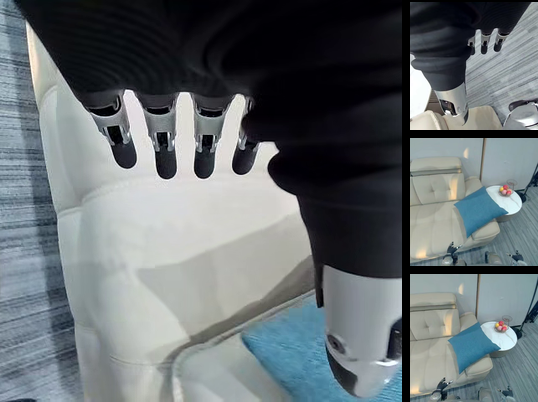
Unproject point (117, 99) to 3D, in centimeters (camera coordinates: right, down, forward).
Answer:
(-3.3, -4.1, 10.6)

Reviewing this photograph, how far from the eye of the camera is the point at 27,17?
6.0 centimetres

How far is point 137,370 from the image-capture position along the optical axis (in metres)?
0.267

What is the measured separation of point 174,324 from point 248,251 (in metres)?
0.117

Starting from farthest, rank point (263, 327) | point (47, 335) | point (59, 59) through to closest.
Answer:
point (47, 335) > point (263, 327) > point (59, 59)

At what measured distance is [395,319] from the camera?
0.059 m

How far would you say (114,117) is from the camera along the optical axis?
0.399ft

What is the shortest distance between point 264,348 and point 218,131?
21.2 cm

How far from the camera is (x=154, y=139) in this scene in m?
0.151

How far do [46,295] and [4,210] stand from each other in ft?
0.611

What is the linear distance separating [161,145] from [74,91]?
0.214 feet

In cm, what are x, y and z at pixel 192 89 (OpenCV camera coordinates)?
(-0.2, -3.5, 8.1)

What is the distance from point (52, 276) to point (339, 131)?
617 mm

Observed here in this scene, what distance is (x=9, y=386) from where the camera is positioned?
470 millimetres

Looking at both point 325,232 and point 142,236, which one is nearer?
point 325,232

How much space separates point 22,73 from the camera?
57.7 cm

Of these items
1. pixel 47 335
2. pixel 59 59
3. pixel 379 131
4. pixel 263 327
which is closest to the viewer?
pixel 379 131

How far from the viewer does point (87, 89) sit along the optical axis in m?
0.088

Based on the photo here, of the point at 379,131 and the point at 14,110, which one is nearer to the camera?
the point at 379,131

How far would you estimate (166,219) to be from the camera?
28.5 centimetres

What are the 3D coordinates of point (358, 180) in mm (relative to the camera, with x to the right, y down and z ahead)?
(32, -4, 51)

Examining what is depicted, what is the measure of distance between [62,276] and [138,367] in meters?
0.362

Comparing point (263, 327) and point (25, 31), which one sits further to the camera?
point (25, 31)
